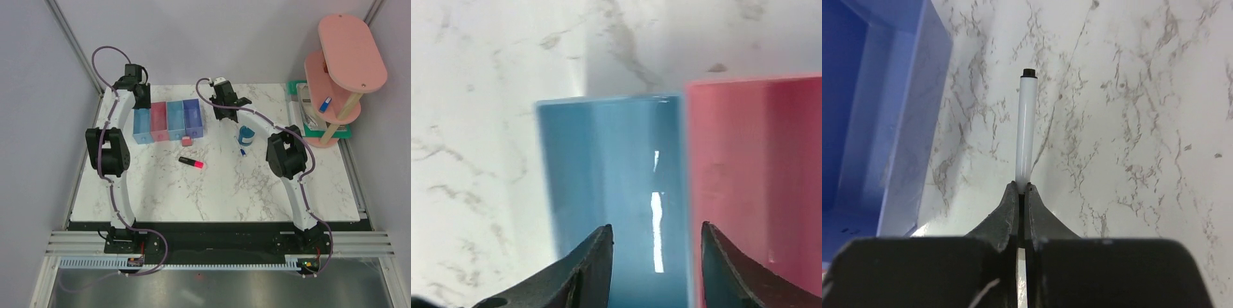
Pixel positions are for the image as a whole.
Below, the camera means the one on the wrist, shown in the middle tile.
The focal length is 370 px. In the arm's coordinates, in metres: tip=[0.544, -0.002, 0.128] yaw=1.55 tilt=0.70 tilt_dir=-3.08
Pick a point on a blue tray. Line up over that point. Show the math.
Blue tray: at (608, 167)
Spot straight below the gripper: (669, 185)
Error right in the image ≈ -0.042 m
Error up in the image ≈ 0.013 m
Image right, in the arm's axes = (cos(yaw), sin(yaw)) = (cos(1.55), sin(1.55)) = (0.021, 1.000)
Image up, in the arm's axes = (-sin(yaw), cos(yaw)) = (-1.000, 0.021)
Move = error right × image right + error up × image up = -0.042 × (0.021, 1.000) + 0.013 × (-1.000, 0.021) = (-0.014, -0.042) m
Target = tip + move = (0.544, -0.002) + (-0.014, -0.042) = (0.530, -0.044) m
Length of the move = √((-0.014)² + (-0.042)²) = 0.044 m
Lined up before the move (within 0.02 m)? 0.044 ≥ 0.02, so no
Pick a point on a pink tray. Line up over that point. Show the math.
Pink tray: at (767, 167)
Spot straight below the gripper: (669, 185)
Error right in the image ≈ 0.066 m
Error up in the image ≈ 0.013 m
Image right, in the arm's axes = (cos(yaw), sin(yaw)) = (cos(1.55), sin(1.55)) = (0.021, 1.000)
Image up, in the arm's axes = (-sin(yaw), cos(yaw)) = (-1.000, 0.021)
Move = error right × image right + error up × image up = 0.066 × (0.021, 1.000) + 0.013 × (-1.000, 0.021) = (-0.012, 0.066) m
Target = tip + move = (0.544, -0.002) + (-0.012, 0.066) = (0.532, 0.064) m
Length of the move = √((-0.012)² + 0.066²) = 0.067 m
Lined up before the move (within 0.02 m)? 0.067 ≥ 0.02, so no
